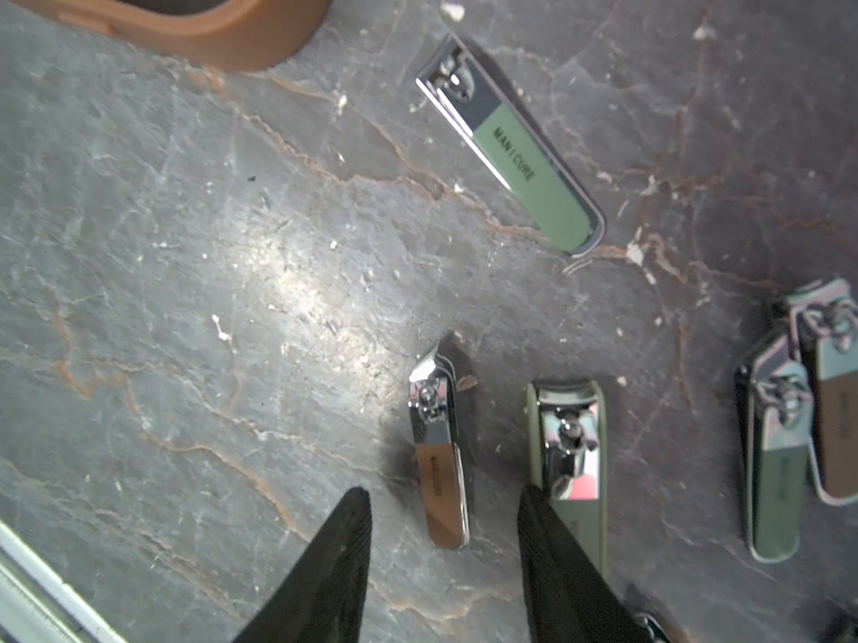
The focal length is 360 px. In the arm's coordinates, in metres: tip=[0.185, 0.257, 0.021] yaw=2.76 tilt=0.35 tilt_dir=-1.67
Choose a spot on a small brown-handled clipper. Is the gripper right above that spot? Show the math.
Small brown-handled clipper: at (830, 331)
Spot straight below the gripper: (449, 502)
Gap right in the image ≈ 0.087 m
Gap up in the image ≈ 0.050 m
Image right, in the arm's axes = (cos(yaw), sin(yaw)) = (cos(2.76), sin(2.76)) = (-0.928, 0.372)
Image up, in the arm's axes = (-sin(yaw), cos(yaw)) = (-0.372, -0.928)
Move = gap right * image right + gap up * image up = 0.087 * (-0.928, 0.372) + 0.050 * (-0.372, -0.928) = (-0.099, -0.014) m
Target = tip + move = (0.185, 0.257) + (-0.099, -0.014) = (0.086, 0.243) m
Distance to move = sqrt((-0.099)^2 + (-0.014)^2) = 0.100 m
Lined up (within 0.02 m)? 0.100 >= 0.02, so no
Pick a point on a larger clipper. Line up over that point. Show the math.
Larger clipper: at (566, 416)
Spot straight below the gripper: (449, 502)
Gap right in the image ≈ 0.030 m
Gap up in the image ≈ 0.028 m
Image right, in the arm's axes = (cos(yaw), sin(yaw)) = (cos(2.76), sin(2.76)) = (-0.928, 0.372)
Image up, in the arm's axes = (-sin(yaw), cos(yaw)) = (-0.372, -0.928)
Move = gap right * image right + gap up * image up = 0.030 * (-0.928, 0.372) + 0.028 * (-0.372, -0.928) = (-0.038, -0.015) m
Target = tip + move = (0.185, 0.257) + (-0.038, -0.015) = (0.147, 0.242) m
Distance to move = sqrt((-0.038)^2 + (-0.015)^2) = 0.041 m
Lined up already (within 0.02 m)? 0.041 >= 0.02, so no
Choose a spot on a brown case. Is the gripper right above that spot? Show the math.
Brown case: at (230, 34)
Spot straight below the gripper: (449, 502)
Gap right in the image ≈ -0.049 m
Gap up in the image ≈ 0.109 m
Image right, in the arm's axes = (cos(yaw), sin(yaw)) = (cos(2.76), sin(2.76)) = (-0.928, 0.372)
Image up, in the arm's axes = (-sin(yaw), cos(yaw)) = (-0.372, -0.928)
Move = gap right * image right + gap up * image up = -0.049 * (-0.928, 0.372) + 0.109 * (-0.372, -0.928) = (0.005, -0.119) m
Target = tip + move = (0.185, 0.257) + (0.005, -0.119) = (0.190, 0.138) m
Distance to move = sqrt(0.005^2 + (-0.119)^2) = 0.119 m
Lined up (within 0.02 m)? 0.119 >= 0.02, so no
